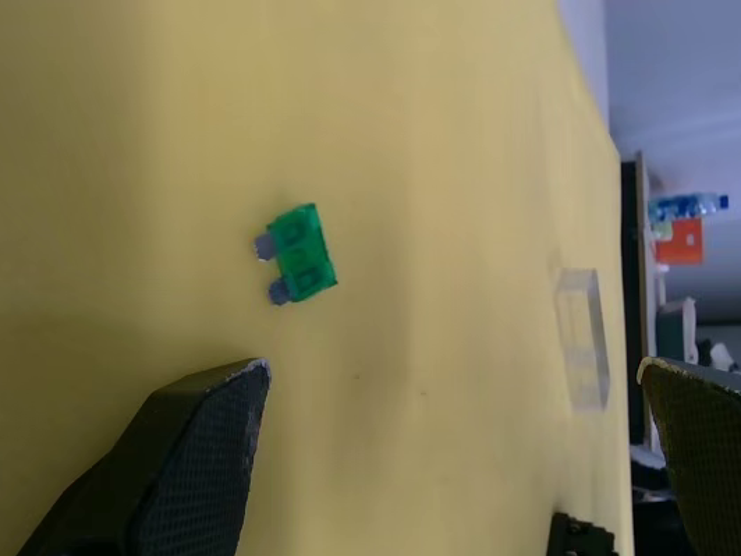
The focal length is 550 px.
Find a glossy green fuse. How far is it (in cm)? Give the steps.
Pixel: (302, 251)
Edge pixels: (281, 214), (307, 299)
Size in pixels = sqrt((307 - 281)^2 + (299 - 214)^2) = 89 px
Real size ≈ 1.8 cm
Depth = focal length * real size / size in pixels = 550 * 1.8 / 89 = 11.1 cm
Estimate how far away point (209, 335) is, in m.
0.10
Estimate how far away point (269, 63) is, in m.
0.11
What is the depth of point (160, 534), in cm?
6.0
